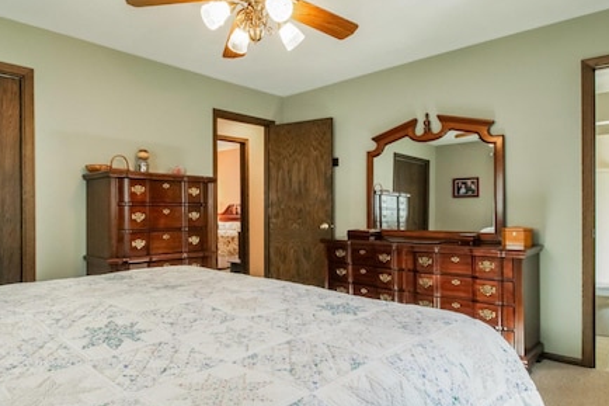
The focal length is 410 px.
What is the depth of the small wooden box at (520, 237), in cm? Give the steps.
Endpoints: (502, 238), (533, 238)
Actual size: about 22.1 cm
Size in pixels = 533 - 502 = 31 px
Depth = focal length * actual size / size in pixels = 410 * 22.1 / 31 = 292.3 cm
